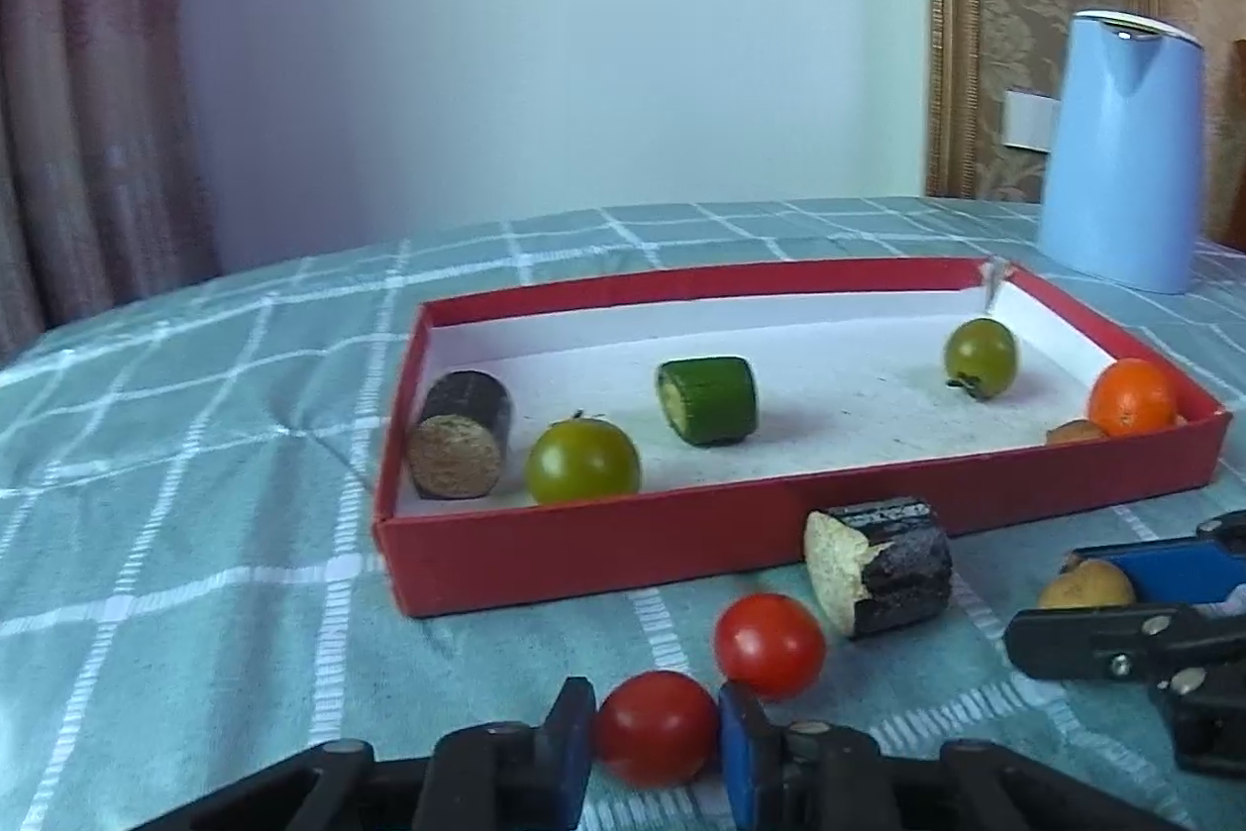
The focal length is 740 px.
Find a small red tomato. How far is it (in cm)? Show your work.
Pixel: (771, 647)
Edge pixels: (720, 616), (819, 672)
Size in the image = √((819 − 720)² + (672 − 616)²) = 114 px
Actual size ≈ 2.6 cm
Depth = focal length × actual size ÷ size in the image = 740 × 2.6 ÷ 114 = 16.9 cm
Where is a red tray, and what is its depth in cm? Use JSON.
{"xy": [842, 343], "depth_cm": 35.1}
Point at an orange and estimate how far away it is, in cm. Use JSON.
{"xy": [1128, 400], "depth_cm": 23.1}
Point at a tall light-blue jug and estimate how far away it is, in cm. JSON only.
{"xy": [1123, 181], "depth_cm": 45.6}
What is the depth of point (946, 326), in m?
0.373
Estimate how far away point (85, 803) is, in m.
0.137
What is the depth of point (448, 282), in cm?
46.2
